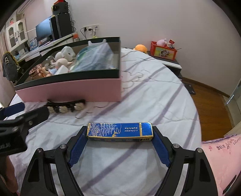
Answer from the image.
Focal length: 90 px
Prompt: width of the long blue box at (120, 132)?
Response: About 0.8 in, judging by the image.

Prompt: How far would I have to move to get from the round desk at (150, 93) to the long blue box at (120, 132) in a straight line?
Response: Estimated: 3.8 in.

